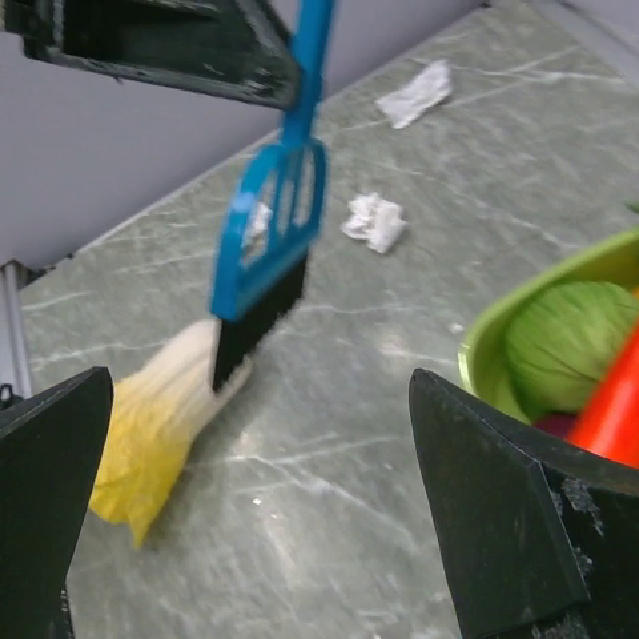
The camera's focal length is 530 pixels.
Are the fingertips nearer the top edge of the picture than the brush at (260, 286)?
No.

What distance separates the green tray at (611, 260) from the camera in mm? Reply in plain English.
Somewhere near 378 mm.

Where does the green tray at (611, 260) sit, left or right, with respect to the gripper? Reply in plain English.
Should be right.

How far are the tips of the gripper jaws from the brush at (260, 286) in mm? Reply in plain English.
Something like 39 mm.

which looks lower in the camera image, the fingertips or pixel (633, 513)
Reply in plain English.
In the camera image, pixel (633, 513) appears lower than the fingertips.

